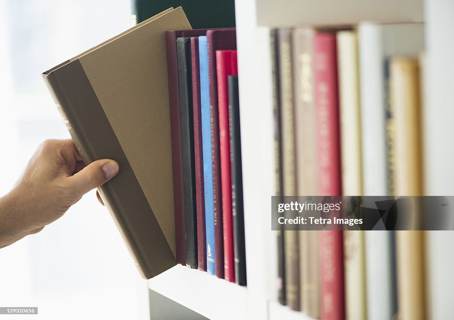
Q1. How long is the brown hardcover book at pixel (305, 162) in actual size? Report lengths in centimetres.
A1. 22.5 cm

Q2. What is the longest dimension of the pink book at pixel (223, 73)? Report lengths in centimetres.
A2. 21.5 cm

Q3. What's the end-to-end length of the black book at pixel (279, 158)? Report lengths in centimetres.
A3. 22.2 cm

